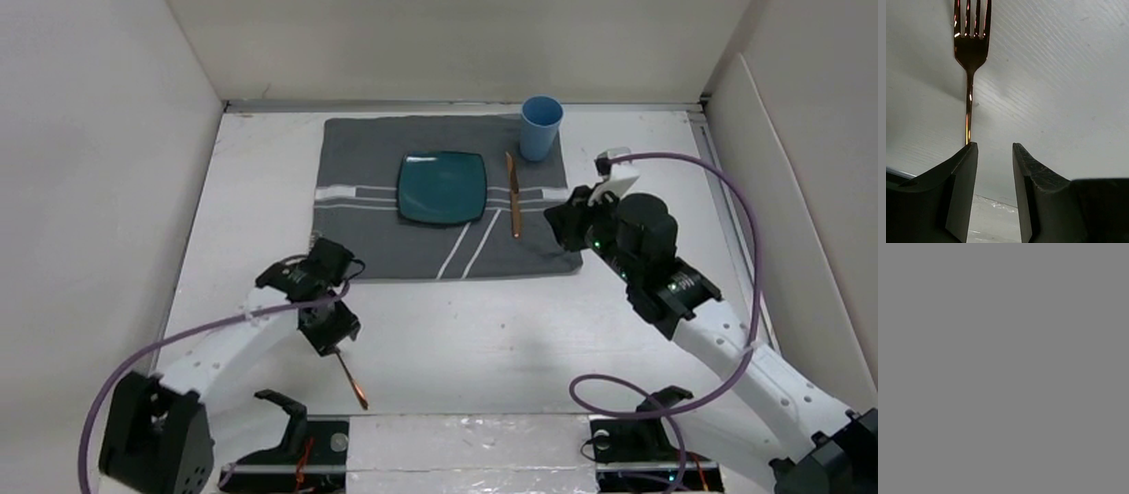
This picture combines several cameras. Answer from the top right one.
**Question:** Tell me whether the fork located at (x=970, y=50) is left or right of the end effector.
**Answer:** left

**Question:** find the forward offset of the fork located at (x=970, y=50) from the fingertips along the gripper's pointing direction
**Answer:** 1.7 inches

